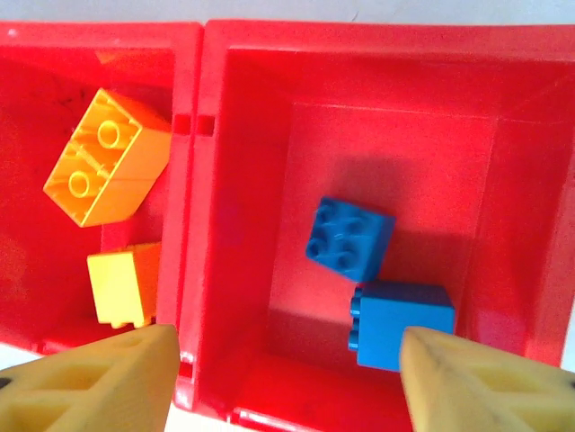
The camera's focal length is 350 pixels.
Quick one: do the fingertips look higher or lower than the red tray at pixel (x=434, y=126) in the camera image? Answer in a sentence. In the camera image, the fingertips appear lower than the red tray at pixel (x=434, y=126).
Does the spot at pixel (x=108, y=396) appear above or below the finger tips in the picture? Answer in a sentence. The spot at pixel (x=108, y=396) appears below the finger tips in the picture.
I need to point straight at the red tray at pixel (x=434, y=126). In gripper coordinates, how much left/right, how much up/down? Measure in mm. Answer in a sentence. The in-plane displacement from the gripper axis to the red tray at pixel (x=434, y=126) amounts to 68 mm to the right and 35 mm up.
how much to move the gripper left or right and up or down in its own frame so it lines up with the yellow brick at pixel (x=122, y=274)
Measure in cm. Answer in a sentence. The in-plane displacement from the gripper axis to the yellow brick at pixel (x=122, y=274) amounts to 9.1 cm to the left and 4.3 cm down.
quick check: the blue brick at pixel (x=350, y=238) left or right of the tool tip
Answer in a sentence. From the hand's current position, the blue brick at pixel (x=350, y=238) is to the right.
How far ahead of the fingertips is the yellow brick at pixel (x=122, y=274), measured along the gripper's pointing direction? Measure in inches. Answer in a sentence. The along-axis distance from the fingertips to the yellow brick at pixel (x=122, y=274) works out to 3.4 in.
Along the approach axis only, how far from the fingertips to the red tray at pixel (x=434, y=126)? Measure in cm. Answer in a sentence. The along-axis distance from the fingertips to the red tray at pixel (x=434, y=126) works out to 9.9 cm.
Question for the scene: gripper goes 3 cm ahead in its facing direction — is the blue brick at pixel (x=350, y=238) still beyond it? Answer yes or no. yes
